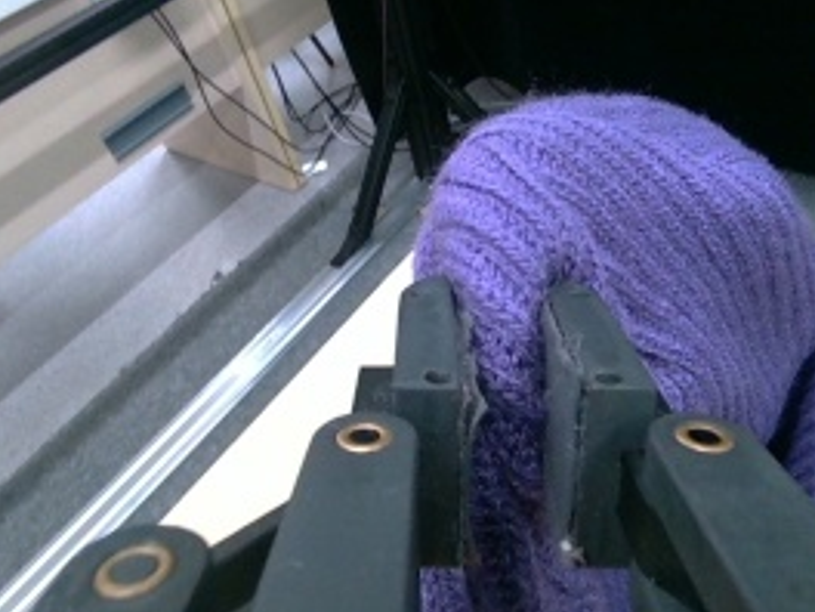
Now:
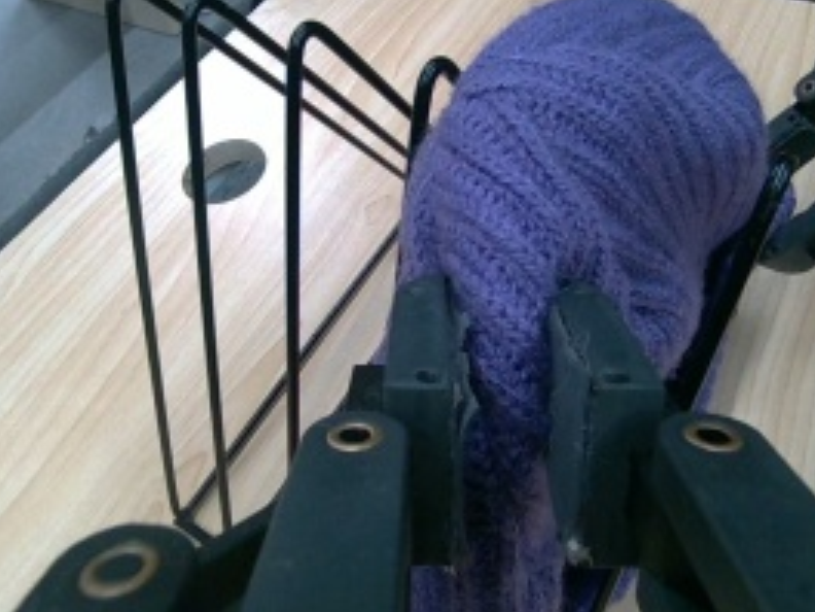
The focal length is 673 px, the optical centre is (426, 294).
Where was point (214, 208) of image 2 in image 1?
hidden
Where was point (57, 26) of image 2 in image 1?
[193, 178]
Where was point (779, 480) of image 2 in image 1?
on the gripper
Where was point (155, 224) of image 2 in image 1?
hidden
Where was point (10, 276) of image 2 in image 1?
[231, 475]
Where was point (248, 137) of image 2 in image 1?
hidden
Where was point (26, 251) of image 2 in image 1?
[242, 455]
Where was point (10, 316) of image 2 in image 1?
[234, 509]
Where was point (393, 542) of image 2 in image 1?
on the gripper
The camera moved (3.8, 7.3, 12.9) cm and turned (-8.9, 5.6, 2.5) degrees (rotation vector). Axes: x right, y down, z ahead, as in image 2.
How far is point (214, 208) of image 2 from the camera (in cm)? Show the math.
Match in image 1: hidden, so can't triangulate
Estimated depth ≈ 36.4 cm
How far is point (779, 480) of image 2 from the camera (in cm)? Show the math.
Match in image 1: it moves with the camera, so can't triangulate
Estimated depth ≈ 6.2 cm
